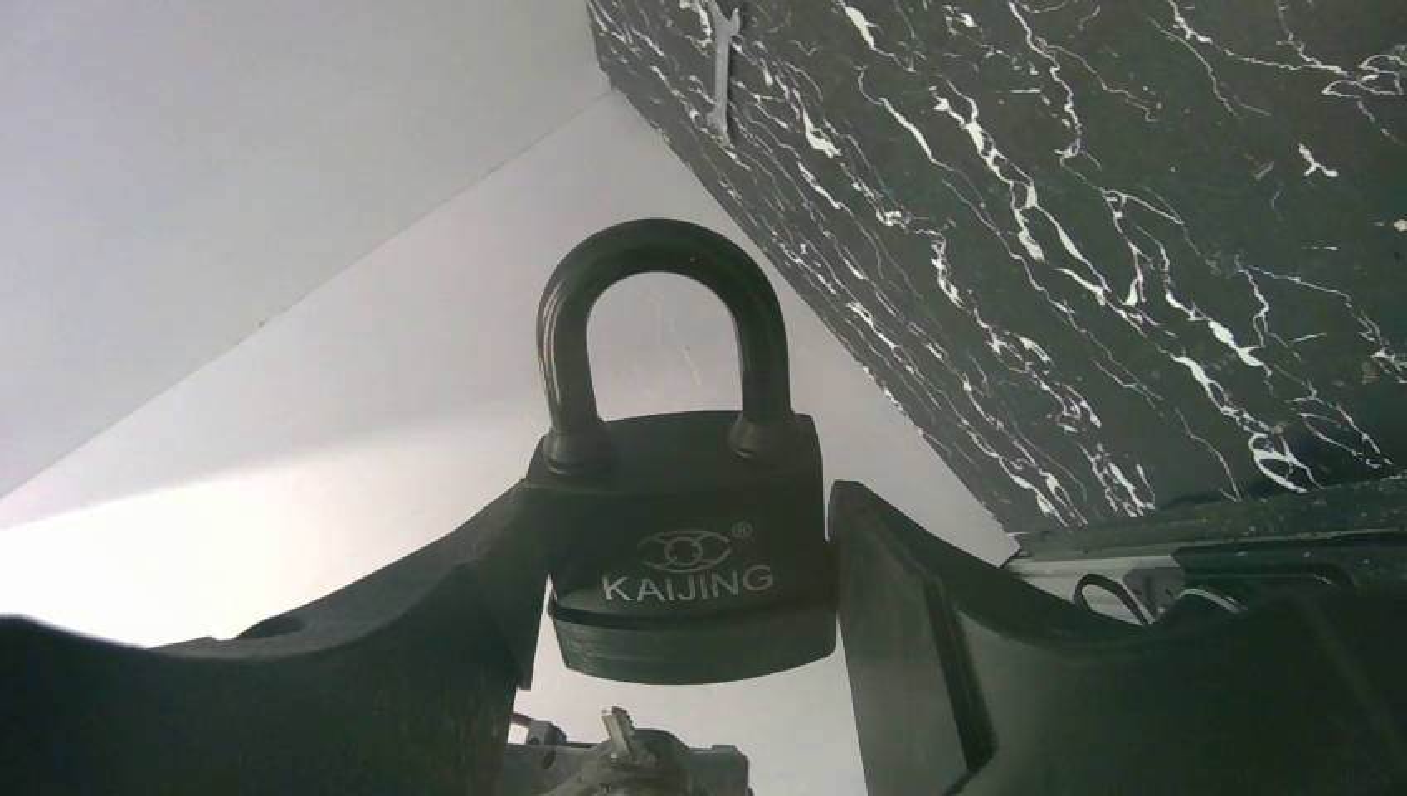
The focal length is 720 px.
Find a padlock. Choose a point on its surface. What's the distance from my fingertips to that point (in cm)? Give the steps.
Where the fingertips would meet: pixel (666, 490), depth ≈ 14.9 cm
Padlock: pixel (671, 498), depth ≈ 13.1 cm
Ahead = object depth - fingertip depth = 13.1 - 14.9 = -1.8 cm
Right of the fingertips ≈ 0.2 cm
Down from the fingertips ≈ -0.1 cm
Straight-line distance = sqrt(ahead^2 + right^2 + down^2) = sqrt((-1.8)^2 + 0.2^2 + (-0.1)^2) = 1.8 cm
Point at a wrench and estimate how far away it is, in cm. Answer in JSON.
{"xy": [725, 37], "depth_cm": 55.3}
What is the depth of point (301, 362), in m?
0.836
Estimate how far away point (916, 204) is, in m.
0.485
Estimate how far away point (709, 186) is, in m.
0.800
